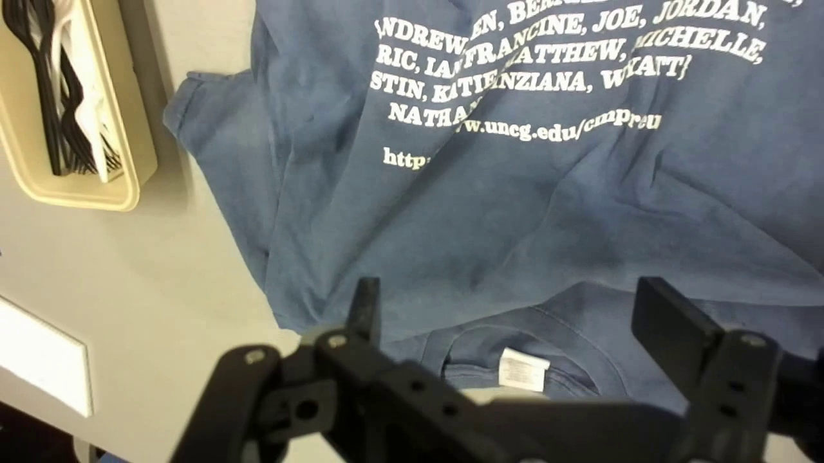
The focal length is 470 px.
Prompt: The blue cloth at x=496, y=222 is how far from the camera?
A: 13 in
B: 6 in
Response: A

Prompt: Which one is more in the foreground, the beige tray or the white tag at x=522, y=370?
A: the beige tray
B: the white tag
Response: B

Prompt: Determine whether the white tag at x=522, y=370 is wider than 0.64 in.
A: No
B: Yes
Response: B

